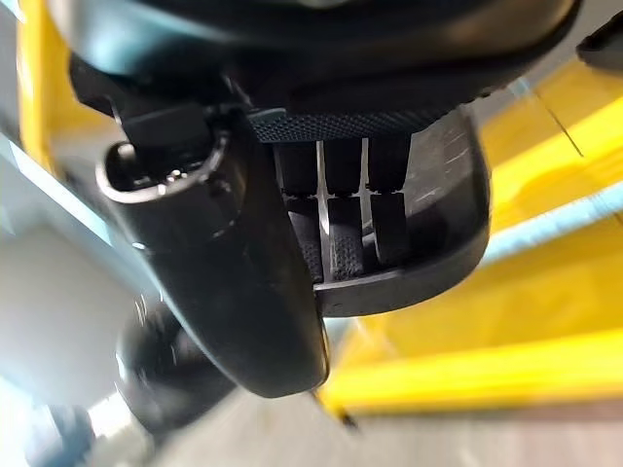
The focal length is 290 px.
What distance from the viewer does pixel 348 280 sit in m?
0.10

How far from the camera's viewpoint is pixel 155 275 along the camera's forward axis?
6.3 centimetres

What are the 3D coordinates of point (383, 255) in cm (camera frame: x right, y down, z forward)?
(2.5, 0.4, 10.3)

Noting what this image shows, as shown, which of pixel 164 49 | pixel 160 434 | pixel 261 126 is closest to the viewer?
pixel 164 49

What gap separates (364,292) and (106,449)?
0.29 meters

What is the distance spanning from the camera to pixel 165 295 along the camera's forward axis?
66 mm

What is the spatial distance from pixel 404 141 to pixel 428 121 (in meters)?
0.03

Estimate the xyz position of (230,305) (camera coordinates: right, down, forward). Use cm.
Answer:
(-1.9, 1.5, 6.9)

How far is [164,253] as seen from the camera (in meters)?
0.06

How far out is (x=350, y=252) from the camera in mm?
107

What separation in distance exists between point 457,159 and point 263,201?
8.4 centimetres

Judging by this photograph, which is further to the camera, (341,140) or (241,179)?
(341,140)

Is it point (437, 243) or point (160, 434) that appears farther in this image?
point (160, 434)

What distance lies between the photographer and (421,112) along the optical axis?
0.218 feet

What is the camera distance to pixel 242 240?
0.06 metres

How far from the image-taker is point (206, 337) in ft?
0.24

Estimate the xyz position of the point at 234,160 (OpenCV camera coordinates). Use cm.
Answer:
(-1.5, -1.6, 5.6)

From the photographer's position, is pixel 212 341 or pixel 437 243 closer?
pixel 212 341

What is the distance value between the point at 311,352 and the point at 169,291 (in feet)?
0.14

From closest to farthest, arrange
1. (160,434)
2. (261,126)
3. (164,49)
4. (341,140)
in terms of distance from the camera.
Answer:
(164,49)
(261,126)
(341,140)
(160,434)

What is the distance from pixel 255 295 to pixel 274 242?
0.01 metres

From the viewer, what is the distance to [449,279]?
0.10 metres

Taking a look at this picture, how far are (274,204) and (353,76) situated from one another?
0.03 m
